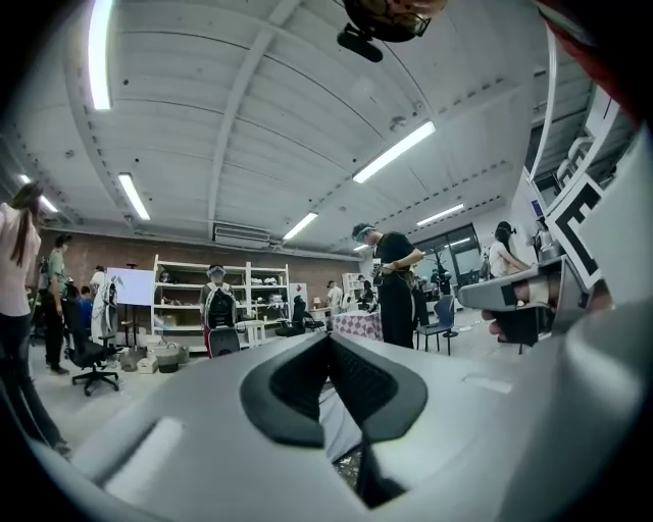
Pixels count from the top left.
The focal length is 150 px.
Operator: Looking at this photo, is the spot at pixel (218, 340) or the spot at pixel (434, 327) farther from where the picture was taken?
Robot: the spot at pixel (434, 327)
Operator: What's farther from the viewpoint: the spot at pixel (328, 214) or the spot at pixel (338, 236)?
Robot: the spot at pixel (338, 236)
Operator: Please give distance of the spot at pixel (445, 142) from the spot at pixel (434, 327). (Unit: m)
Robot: approximately 2.67 m
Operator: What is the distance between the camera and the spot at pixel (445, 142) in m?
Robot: approximately 1.58 m
